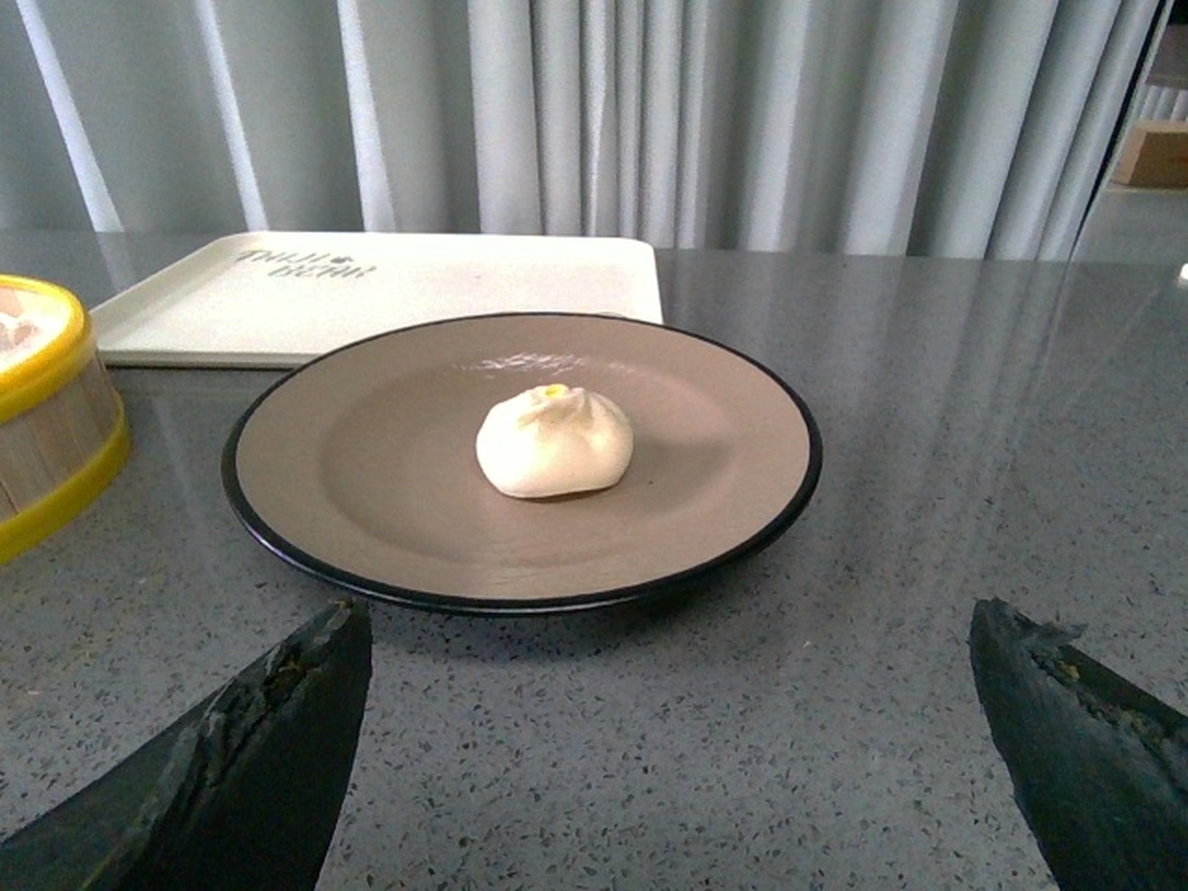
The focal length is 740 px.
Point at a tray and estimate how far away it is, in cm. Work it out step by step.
Position in the image: (257, 297)
Edge pixels: (110, 299), (659, 299)
Apparent size = 659 - 110 = 549 px
Real size: about 38.7 cm
Depth = focal length * real size / apparent size = 740 * 38.7 / 549 = 52.2 cm
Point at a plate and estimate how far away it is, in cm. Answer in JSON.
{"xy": [353, 474], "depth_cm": 29.0}
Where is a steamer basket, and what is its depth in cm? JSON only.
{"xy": [64, 427], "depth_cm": 30.5}
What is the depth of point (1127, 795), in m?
0.073
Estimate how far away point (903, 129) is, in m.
0.626
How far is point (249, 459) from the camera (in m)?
0.262
